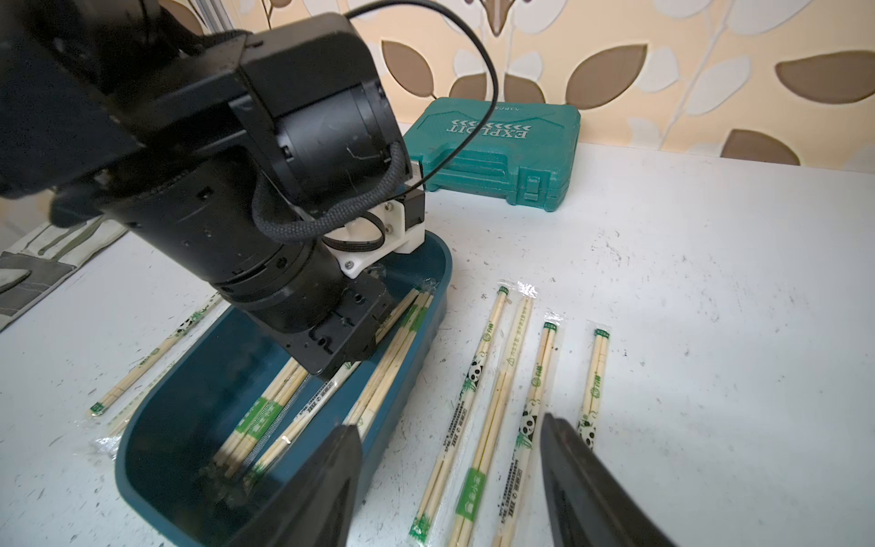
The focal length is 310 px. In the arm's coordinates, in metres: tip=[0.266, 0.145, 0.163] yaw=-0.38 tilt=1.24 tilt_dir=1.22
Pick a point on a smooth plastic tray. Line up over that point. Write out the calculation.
Smooth plastic tray: pixel (189, 413)
Spot straight below the gripper: (467, 521)
Offset right in the image ≈ -0.212 m
Offset up in the image ≈ 0.060 m
Image right, in the arm's axes = (cos(yaw), sin(yaw)) = (cos(-0.38), sin(-0.38)) = (0.929, -0.371)
Image up, in the arm's axes = (-sin(yaw), cos(yaw)) = (0.371, 0.929)
Move = offset right × image right + offset up × image up = -0.212 × (0.929, -0.371) + 0.060 × (0.371, 0.929) = (-0.175, 0.134) m
New position = tip + move = (0.266, 0.145) + (-0.175, 0.134) = (0.091, 0.279) m
Length of the move = √((-0.175)² + 0.134²) = 0.220 m
Lined up already (within 0.02 m)? 0.220 ≥ 0.02, so no
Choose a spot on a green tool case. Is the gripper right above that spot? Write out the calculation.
Green tool case: pixel (515, 162)
Spot straight below the gripper: (467, 521)
Offset right in the image ≈ 0.078 m
Offset up in the image ≈ 0.328 m
Image right, in the arm's axes = (cos(yaw), sin(yaw)) = (cos(-0.38), sin(-0.38)) = (0.929, -0.371)
Image up, in the arm's axes = (-sin(yaw), cos(yaw)) = (0.371, 0.929)
Move = offset right × image right + offset up × image up = 0.078 × (0.929, -0.371) + 0.328 × (0.371, 0.929) = (0.194, 0.276) m
New position = tip + move = (0.266, 0.145) + (0.194, 0.276) = (0.460, 0.421) m
Length of the move = √(0.194² + 0.276²) = 0.337 m
Lined up (within 0.02 m)? 0.337 ≥ 0.02, so no
